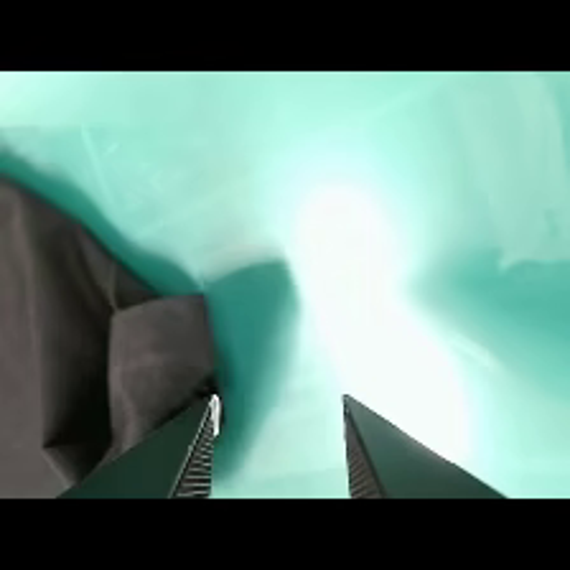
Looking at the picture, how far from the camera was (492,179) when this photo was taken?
18.0cm

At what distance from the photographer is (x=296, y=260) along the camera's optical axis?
0.220 m

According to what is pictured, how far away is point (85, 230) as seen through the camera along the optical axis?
0.860 feet

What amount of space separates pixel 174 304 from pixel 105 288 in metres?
0.046

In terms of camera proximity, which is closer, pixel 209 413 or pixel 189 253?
pixel 209 413

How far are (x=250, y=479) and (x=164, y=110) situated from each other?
0.161 m

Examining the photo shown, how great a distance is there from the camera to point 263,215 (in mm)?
221

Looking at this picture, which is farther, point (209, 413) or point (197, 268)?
point (197, 268)

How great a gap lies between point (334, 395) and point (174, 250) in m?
0.089

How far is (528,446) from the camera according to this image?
0.199 meters

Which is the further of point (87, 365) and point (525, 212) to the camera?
point (87, 365)

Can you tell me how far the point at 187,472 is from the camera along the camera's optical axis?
0.434ft

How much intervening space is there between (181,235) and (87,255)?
1.89 inches

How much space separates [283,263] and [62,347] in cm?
11.1

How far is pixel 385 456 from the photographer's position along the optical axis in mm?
123

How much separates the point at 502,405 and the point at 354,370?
5.2cm

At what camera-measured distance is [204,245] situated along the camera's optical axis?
0.237 m

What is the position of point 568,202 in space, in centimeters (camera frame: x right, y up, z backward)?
(9.4, 3.4, -17.2)

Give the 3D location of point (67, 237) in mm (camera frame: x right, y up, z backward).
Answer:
(-80, 35, -258)

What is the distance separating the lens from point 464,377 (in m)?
0.203

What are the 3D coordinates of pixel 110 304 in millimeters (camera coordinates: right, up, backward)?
(-61, 6, -261)
